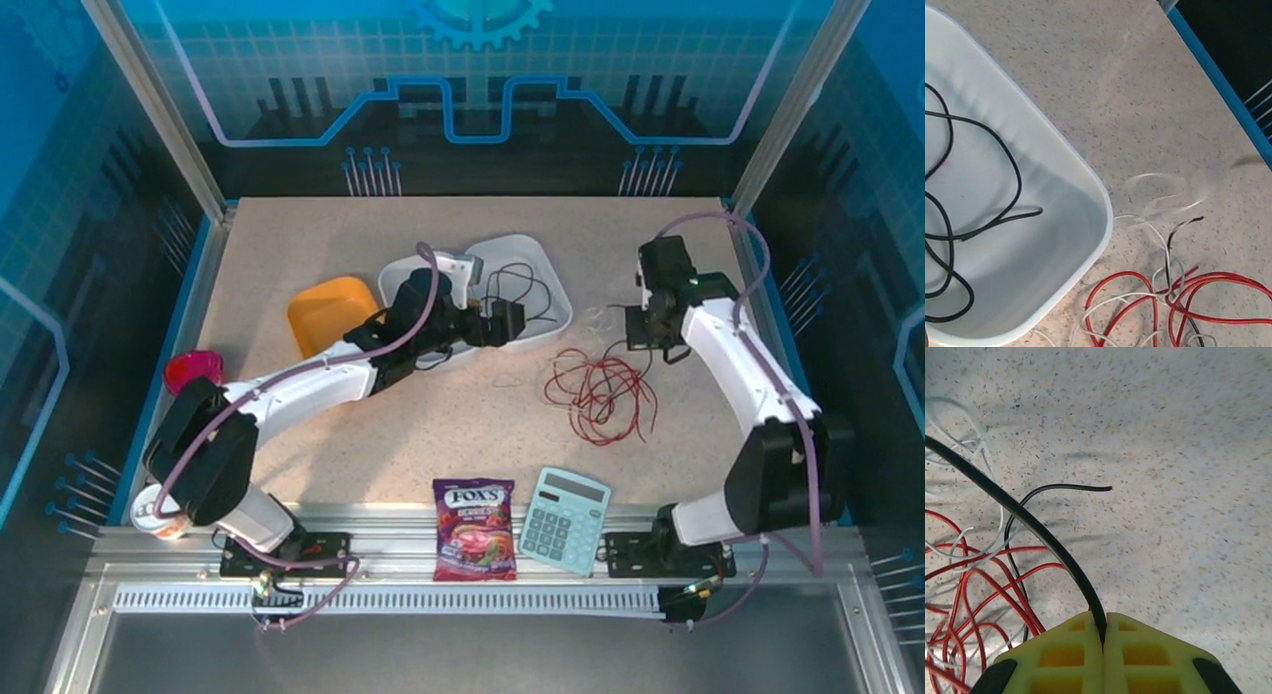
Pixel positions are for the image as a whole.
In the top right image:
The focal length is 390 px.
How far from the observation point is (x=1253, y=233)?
1.544ft

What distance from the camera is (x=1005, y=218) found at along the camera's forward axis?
0.969 ft

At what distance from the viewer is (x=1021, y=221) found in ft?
1.016

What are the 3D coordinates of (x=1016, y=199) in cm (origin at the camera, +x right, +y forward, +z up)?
(-6.4, 30.4, -2.1)

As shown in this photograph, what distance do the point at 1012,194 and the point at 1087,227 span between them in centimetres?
7.3

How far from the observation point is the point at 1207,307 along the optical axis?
36.8 cm

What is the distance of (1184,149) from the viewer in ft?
1.600

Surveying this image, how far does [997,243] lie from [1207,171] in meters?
0.298

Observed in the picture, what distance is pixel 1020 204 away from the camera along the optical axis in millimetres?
318

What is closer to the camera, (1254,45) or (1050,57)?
(1050,57)

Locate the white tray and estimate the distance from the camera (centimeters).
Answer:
(1089, 193), 29.5 centimeters

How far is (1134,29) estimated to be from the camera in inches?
22.82

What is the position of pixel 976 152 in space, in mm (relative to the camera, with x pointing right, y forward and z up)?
(-101, 324, 17)

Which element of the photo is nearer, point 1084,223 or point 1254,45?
point 1084,223

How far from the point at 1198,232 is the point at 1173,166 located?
8.4 cm

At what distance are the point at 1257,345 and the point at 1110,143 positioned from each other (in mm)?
259

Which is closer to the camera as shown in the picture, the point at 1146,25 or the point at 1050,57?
the point at 1050,57

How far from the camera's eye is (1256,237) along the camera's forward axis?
46.8 centimetres
